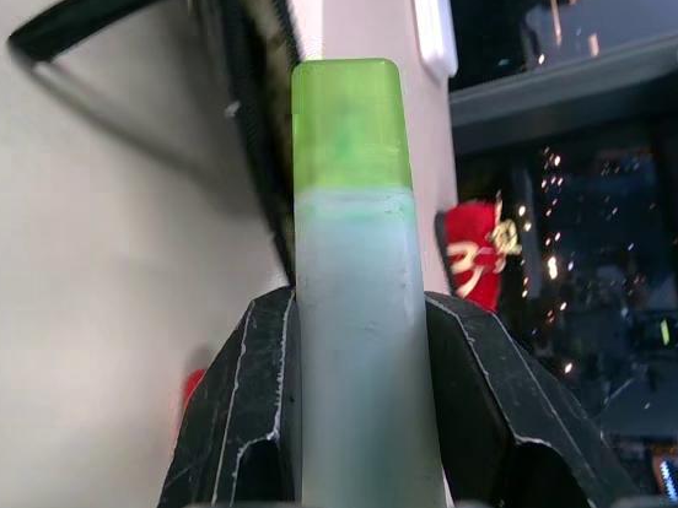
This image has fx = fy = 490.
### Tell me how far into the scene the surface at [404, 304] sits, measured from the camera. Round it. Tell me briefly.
Seen from the camera, the surface at [404, 304] lies at a depth of 3 inches.

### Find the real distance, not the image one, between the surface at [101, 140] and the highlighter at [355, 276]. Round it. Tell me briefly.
The 3D distance between the surface at [101, 140] and the highlighter at [355, 276] comes to 5 inches.

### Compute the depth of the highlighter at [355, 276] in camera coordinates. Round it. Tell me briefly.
The highlighter at [355, 276] appears at a camera distance of 3 inches.

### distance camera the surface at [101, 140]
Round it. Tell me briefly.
The distance from the camera to the surface at [101, 140] is 6 inches.

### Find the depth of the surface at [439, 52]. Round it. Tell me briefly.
Relative to the camera, the surface at [439, 52] sits at a depth of 24 inches.

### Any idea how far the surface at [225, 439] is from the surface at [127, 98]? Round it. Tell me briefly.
Measured in 3D, the distance from the surface at [225, 439] to the surface at [127, 98] is 6 inches.

